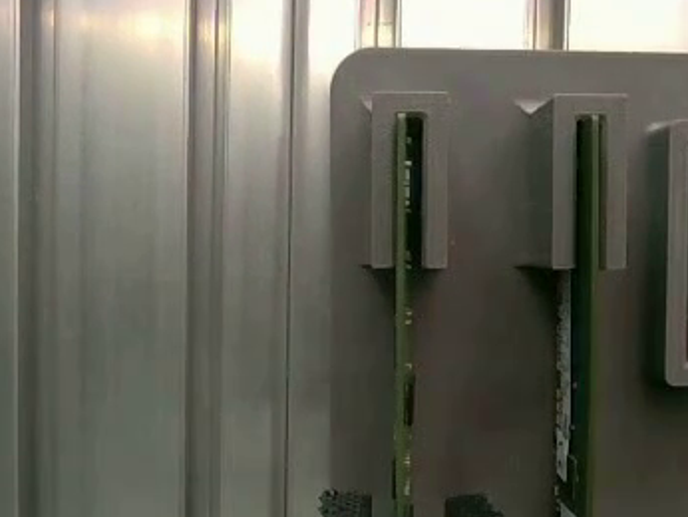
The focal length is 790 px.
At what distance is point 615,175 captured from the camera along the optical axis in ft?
0.51

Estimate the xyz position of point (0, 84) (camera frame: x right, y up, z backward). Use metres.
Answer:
(-0.080, 0.041, -0.187)

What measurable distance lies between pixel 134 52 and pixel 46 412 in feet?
0.29

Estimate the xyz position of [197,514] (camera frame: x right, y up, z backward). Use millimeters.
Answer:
(-35, -62, -190)

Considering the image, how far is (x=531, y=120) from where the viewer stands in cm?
17.4

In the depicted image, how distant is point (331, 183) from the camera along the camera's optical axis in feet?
0.60

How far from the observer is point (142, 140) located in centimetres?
18.7

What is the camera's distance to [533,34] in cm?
18.8

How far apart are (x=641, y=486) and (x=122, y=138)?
0.15 meters

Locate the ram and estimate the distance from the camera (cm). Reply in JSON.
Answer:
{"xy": [402, 364], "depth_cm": 15.9}

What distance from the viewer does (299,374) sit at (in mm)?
187

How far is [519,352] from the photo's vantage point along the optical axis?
17.8 centimetres

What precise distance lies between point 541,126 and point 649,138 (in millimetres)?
29

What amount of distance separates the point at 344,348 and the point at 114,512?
6.8 centimetres

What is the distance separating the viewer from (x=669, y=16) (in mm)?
184
